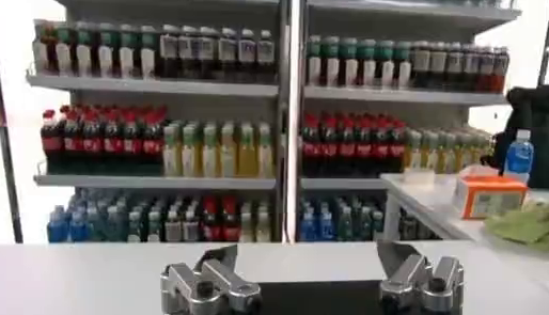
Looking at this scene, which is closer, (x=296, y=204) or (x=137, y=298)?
(x=137, y=298)

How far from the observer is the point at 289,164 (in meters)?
1.246

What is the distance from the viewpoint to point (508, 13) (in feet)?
4.547

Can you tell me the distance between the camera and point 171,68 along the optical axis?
1.379 meters

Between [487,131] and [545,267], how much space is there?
1.118 metres

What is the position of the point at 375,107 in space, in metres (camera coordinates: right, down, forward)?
(0.491, -0.242, 1.698)

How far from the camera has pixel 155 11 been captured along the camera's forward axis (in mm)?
1578

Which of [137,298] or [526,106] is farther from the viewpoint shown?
[526,106]

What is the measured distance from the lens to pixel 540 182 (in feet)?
3.676

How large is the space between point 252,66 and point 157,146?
47.4 centimetres

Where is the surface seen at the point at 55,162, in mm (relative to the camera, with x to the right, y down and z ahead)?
(-831, 22, 1400)

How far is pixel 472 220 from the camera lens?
807 mm

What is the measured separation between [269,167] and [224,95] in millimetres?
478

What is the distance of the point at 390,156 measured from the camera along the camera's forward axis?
1.423 metres

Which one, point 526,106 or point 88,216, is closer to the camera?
point 526,106

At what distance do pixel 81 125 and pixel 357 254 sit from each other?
1.181m

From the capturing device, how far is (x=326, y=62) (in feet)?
4.533

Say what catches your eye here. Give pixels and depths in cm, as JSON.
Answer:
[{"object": "bottle shelves", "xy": [159, 135], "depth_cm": 138.9}]
